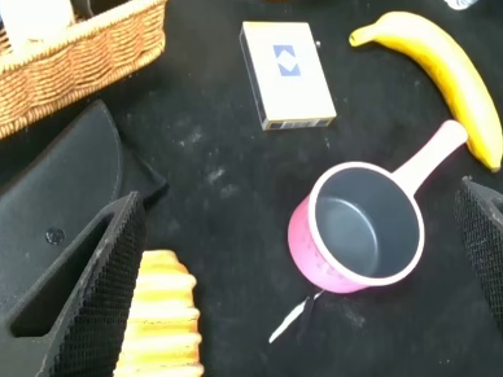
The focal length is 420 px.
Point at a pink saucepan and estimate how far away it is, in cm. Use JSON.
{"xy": [355, 228], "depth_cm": 33.6}
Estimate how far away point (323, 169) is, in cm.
34.8
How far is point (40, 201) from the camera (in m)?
0.241
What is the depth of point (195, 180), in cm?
31.1
